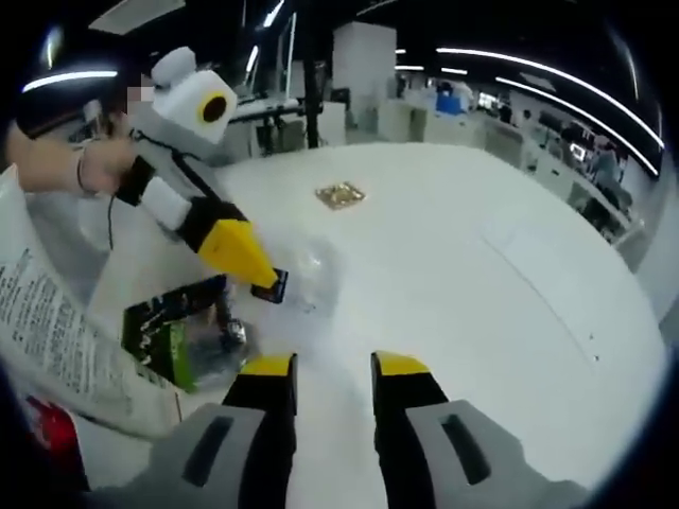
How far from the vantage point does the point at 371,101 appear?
342.4cm

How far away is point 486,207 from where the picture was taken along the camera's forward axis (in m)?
0.336

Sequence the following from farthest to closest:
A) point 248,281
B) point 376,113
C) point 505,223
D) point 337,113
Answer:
1. point 376,113
2. point 337,113
3. point 505,223
4. point 248,281

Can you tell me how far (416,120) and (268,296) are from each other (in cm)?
341.8

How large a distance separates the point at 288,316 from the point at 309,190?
237 millimetres

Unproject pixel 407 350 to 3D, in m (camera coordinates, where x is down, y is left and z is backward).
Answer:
(0.075, -0.057, -0.160)

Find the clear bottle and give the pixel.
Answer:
(308, 274)

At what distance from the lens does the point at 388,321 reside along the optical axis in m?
0.181

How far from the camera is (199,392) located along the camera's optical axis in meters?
0.124

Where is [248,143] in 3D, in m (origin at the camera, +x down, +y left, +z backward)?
(-0.867, 0.675, -1.493)

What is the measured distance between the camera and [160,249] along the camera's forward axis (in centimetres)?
25.0

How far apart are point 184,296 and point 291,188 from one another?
249 mm

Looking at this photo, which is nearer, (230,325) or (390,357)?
(390,357)

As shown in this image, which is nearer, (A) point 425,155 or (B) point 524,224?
(B) point 524,224

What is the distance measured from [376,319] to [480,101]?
223.60 inches

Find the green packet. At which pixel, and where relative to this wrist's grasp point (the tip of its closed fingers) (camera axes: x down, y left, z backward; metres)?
(170, 329), offset (0.013, 0.166, -0.032)

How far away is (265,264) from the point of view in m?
0.127

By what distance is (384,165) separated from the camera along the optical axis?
17.76 inches

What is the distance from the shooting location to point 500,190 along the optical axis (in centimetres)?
40.6
